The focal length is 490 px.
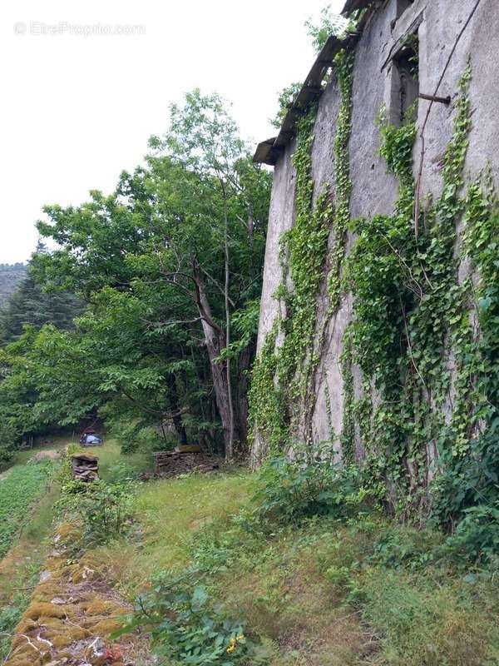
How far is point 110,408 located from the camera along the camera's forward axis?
13.8m

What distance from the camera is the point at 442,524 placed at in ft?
14.1

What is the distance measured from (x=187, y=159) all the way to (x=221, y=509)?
10.1 meters

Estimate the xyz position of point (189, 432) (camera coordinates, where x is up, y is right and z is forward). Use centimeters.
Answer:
(-310, -188, 1523)

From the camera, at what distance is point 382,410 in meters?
5.30

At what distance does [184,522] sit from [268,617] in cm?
290

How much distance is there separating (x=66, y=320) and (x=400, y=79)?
31.8m

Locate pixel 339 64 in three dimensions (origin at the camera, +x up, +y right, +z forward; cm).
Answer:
(409, 137, 744)

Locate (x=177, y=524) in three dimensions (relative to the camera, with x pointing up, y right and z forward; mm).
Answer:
(-2375, -895, 6078)

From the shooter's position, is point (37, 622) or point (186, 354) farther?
point (186, 354)

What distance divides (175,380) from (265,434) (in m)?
5.78

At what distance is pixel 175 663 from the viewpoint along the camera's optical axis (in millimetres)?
2990

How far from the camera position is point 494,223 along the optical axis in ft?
13.5

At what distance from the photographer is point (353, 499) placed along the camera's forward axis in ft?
16.2

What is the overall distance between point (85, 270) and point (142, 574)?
11496mm

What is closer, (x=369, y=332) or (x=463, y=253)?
(x=463, y=253)

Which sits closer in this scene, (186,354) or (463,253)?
(463,253)

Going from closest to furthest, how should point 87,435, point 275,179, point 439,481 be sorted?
point 439,481 < point 275,179 < point 87,435

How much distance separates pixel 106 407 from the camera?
1360cm

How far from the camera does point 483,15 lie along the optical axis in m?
4.61

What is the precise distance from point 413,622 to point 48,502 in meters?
11.7

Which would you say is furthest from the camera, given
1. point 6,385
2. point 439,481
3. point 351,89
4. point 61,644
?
point 6,385

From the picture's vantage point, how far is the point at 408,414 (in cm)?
500
